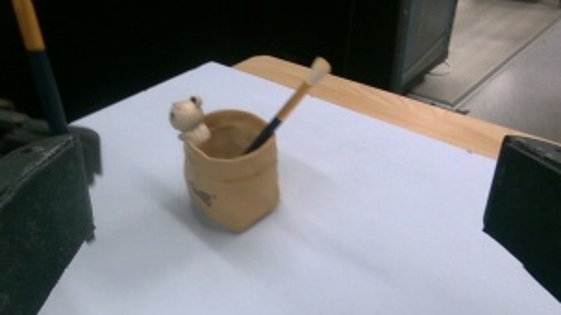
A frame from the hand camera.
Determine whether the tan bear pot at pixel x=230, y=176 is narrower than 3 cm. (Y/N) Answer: N
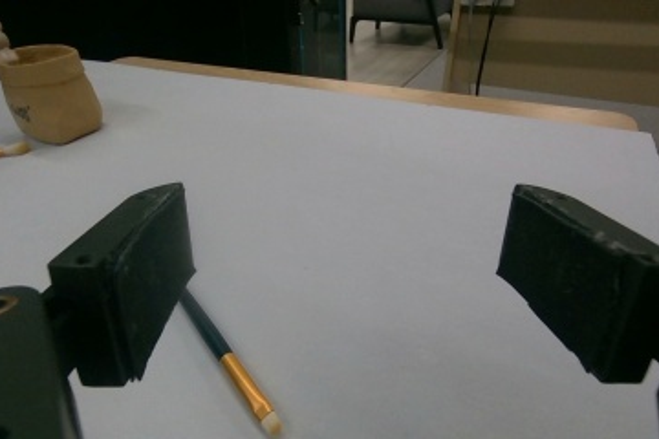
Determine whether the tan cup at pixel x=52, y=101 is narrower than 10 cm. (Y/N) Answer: Y
